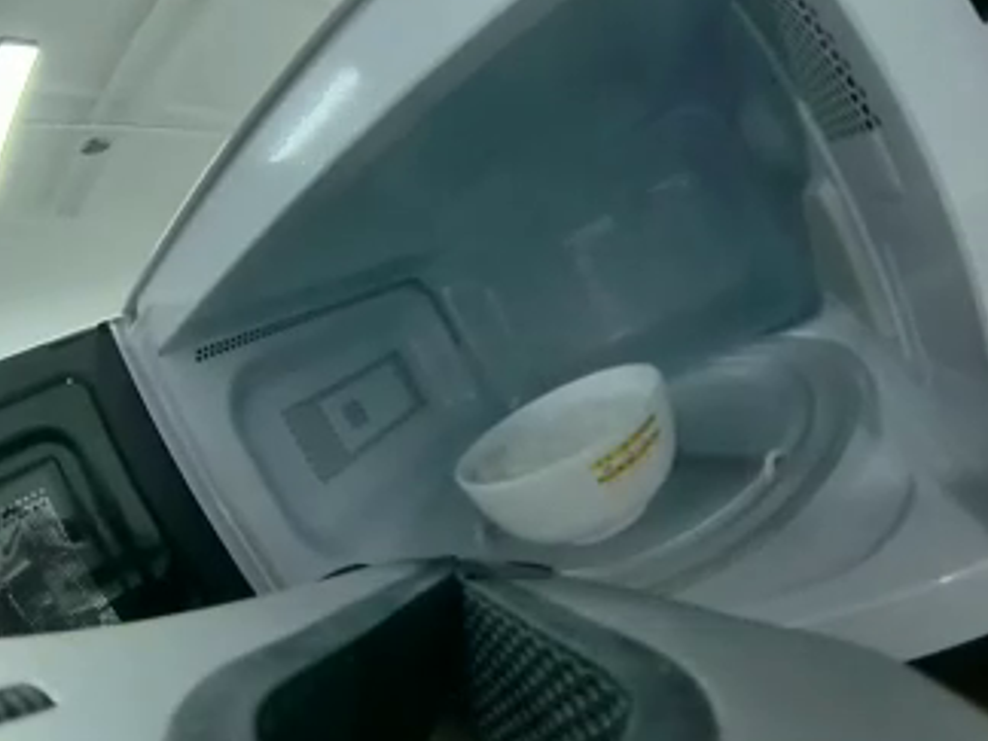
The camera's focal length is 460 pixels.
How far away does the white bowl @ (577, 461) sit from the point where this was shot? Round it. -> 6 in
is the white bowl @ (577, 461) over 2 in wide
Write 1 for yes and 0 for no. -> 1
